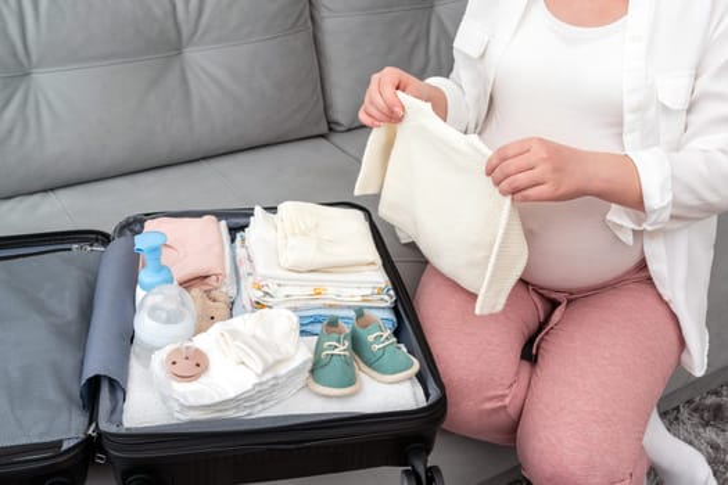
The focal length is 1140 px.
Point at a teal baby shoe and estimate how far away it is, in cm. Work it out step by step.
Position in the image: (333, 362)
Opposite edges: (333, 316), (333, 395)
Span in pixels = 395 - 316 = 79 px
True span ≈ 8.8 cm
Depth = focal length · true span / span in pixels = 1140 · 8.8 / 79 = 127.0 cm
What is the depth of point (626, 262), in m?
1.44
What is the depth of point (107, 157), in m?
1.77
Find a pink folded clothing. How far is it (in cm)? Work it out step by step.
Position in the image: (192, 250)
Opposite edges: (169, 218), (218, 287)
Span in pixels = √((218 - 169)² + (287 - 218)²) = 85 px
True span ≈ 10.7 cm
Depth = focal length · true span / span in pixels = 1140 · 10.7 / 85 = 143.5 cm
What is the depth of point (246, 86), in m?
1.87
